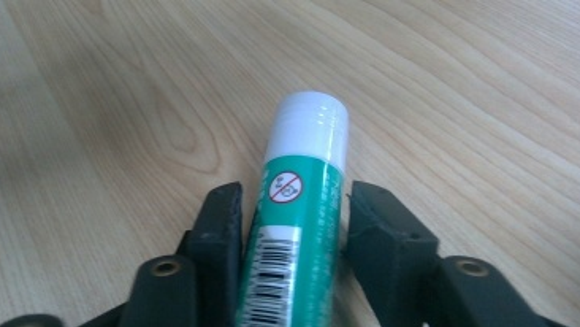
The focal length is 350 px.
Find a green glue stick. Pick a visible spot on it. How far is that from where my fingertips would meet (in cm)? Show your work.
Where the fingertips would meet: at (294, 210), depth ~ 11.2 cm
Green glue stick: at (308, 129), depth ~ 9.3 cm
Forward = object depth - fingertip depth = 9.3 - 11.2 = -1.9 cm
Right of the fingertips ~ 0.2 cm
Down from the fingertips ~ -2.3 cm
Straight-line distance = sqrt(forward**2 + right**2 + down**2) = sqrt((-1.9)**2 + 0.2**2 + (-2.3)**2) = 3.0 cm
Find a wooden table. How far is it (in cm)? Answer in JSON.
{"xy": [488, 96], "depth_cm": 13.8}
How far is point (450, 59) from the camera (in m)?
0.15
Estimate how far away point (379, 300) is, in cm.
7.4
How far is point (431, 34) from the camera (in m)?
0.16
